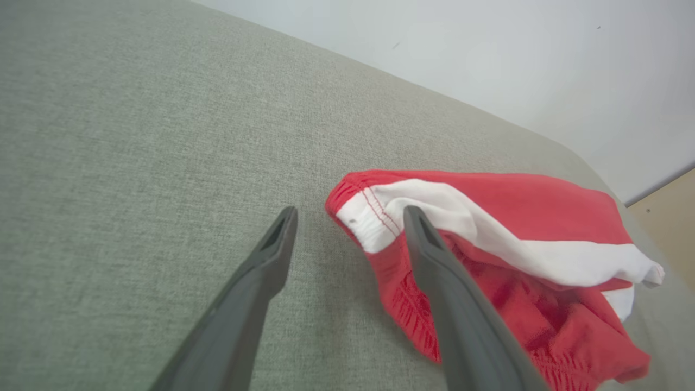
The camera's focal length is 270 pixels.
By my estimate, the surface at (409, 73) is 576 mm from the camera.
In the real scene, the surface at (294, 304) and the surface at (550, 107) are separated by 829 mm, point to point.
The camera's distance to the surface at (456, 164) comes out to 278 mm.
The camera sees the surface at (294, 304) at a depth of 135 mm.
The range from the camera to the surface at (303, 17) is 477 mm.
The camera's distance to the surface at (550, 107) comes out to 668 mm.
